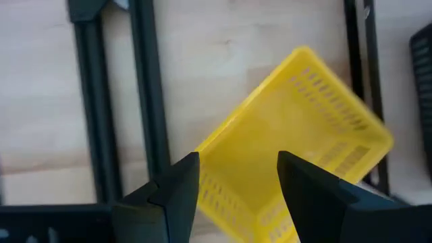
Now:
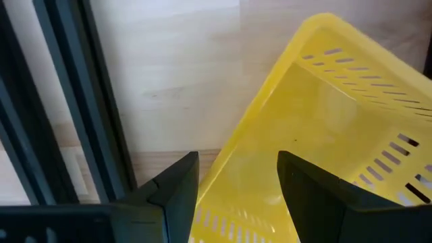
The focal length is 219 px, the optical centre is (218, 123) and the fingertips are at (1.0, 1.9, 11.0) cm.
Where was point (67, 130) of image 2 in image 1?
[129, 151]
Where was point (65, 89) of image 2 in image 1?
[143, 117]
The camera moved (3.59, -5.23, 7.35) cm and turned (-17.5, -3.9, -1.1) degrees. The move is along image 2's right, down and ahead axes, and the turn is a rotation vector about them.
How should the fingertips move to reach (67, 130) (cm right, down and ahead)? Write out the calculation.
In image 1: (129, 151)
Lens distortion: small
Corrected for the turn = (129, 151) rotated by (17.5, 3.9, 1.1) degrees = (145, 82)
Parallax in x = 145 - 67 = 78 px
Pixels from centre = 145 - 218 = -73 px
Depth = (focal length * move right - pixels from centre * move ahead) / parallax = (219 * 3.59 - (-73) * 7.35) / 78 = (786.21 - (-536.55)) / 78 = 1322.76 / 78 = 17.0 cm
Right of the camera = (x - centre x) * depth / focal length = (67 - 218) * 17.0 / 219 = -11.7 cm
Down from the camera = (y - centre y) * depth / focal length = (130 - 123) * 17.0 / 219 = 0.5 cm
From the fingertips = (right, down, depth) - fingertips = (-11.7, 0.5, 17.0) - (1.0, 1.9, 11.0) = (-12.7, -1.4, 6.0) cm
Is that point where the fingertips would close? no
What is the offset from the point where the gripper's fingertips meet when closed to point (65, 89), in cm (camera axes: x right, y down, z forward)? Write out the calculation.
In image 1: (143, 117)
Lens distortion: small
Corrected for the turn = (143, 117) rotated by (17.5, 3.9, 1.1) degrees = (156, 47)
Parallax in x = 156 - 65 = 91 px
Pixels from centre = 156 - 218 = -62 px
Depth = (focal length * move right - pixels from centre * move ahead) / parallax = (219 * 3.59 - (-62) * 7.35) / 91 = (786.21 - (-455.7)) / 91 = 1241.91 / 91 = 13.6 cm
Right of the camera = (x - centre x) * depth / focal length = (65 - 218) * 13.6 / 219 = -9.5 cm
Down from the camera = (y - centre y) * depth / focal length = (89 - 123) * 13.6 / 219 = -2.1 cm
From the fingertips = (right, down, depth) - fingertips = (-9.5, -2.1, 13.6) - (1.0, 1.9, 11.0) = (-10.5, -4.0, 2.6) cm
Is that point where the fingertips would close? no
